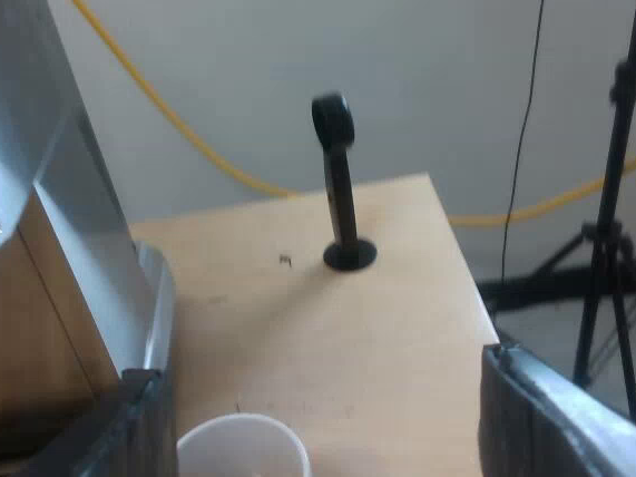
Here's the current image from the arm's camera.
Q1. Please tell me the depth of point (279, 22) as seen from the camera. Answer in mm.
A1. I'd say 1056 mm.

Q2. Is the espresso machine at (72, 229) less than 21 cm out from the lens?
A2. no

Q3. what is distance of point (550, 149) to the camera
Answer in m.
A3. Depth: 1.239 m.

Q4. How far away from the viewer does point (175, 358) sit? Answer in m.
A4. Looks like 0.554 m.

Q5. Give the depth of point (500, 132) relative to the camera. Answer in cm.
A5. It's roughly 120.6 cm from the lens.

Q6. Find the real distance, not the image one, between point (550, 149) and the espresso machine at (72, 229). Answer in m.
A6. It comes to 1.026 m.

